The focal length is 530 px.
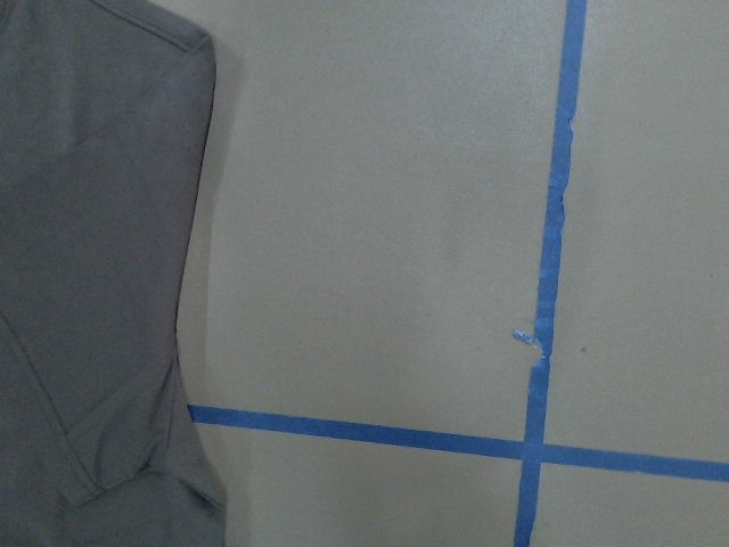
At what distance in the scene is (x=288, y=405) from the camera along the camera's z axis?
0.292 m

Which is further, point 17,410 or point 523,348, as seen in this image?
point 17,410

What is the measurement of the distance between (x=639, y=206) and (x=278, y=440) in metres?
0.230

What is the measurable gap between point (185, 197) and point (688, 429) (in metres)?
0.296

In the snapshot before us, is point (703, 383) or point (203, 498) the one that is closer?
point (703, 383)

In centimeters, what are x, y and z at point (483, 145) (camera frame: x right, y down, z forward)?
(6.2, -6.7, 28.0)

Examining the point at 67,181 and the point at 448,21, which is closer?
the point at 448,21

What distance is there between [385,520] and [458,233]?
161 millimetres

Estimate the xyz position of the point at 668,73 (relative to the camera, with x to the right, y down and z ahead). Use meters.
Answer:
(0.155, -0.102, 0.269)

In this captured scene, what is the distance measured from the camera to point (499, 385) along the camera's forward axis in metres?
0.281

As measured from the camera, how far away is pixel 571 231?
0.276 meters

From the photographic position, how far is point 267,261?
11.51 inches

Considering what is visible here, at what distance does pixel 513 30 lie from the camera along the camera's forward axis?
27.7 cm

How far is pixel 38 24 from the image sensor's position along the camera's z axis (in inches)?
11.94

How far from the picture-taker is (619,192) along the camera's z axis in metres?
0.273

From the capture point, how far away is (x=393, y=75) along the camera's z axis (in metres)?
0.284

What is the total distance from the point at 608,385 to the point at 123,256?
27.4 centimetres

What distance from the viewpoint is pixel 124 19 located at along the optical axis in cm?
29.8

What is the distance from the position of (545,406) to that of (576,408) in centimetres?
1.6

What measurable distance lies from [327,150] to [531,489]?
212 millimetres

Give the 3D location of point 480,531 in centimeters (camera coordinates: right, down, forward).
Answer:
(6.1, 14.0, 28.3)
